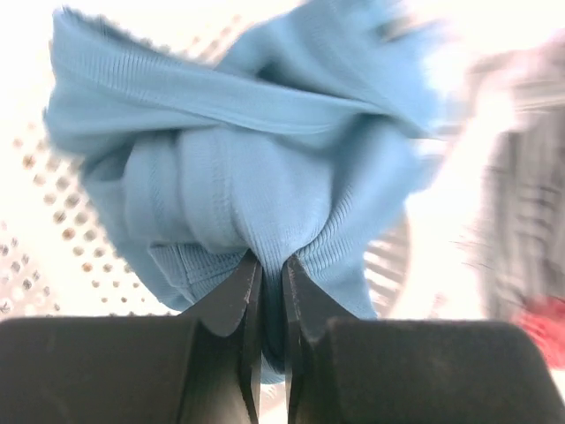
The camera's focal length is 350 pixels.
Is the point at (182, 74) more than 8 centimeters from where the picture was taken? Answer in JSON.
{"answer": true}

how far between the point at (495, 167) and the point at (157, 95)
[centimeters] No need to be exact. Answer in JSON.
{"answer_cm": 35}

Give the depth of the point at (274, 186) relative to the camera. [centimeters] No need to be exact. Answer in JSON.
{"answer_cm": 14}

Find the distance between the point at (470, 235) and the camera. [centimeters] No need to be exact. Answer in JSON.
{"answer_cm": 36}

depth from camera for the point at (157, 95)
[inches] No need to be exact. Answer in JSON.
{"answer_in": 6}

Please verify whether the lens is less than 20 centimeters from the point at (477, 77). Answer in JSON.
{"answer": false}

